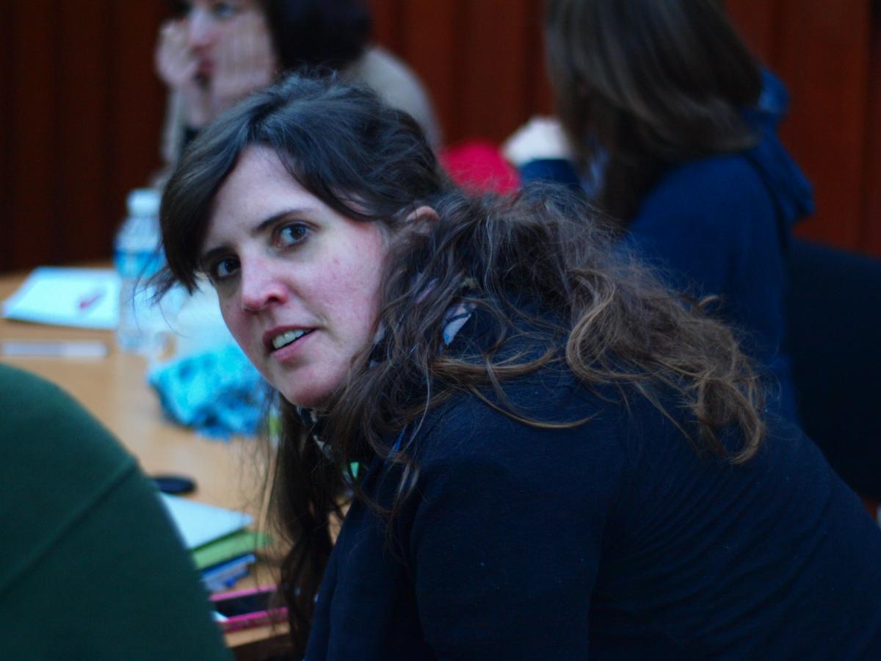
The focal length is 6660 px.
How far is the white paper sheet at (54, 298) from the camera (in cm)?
587.7
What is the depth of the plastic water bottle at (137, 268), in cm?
530.7
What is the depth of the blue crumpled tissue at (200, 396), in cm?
488.4
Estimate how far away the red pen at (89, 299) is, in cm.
588.1
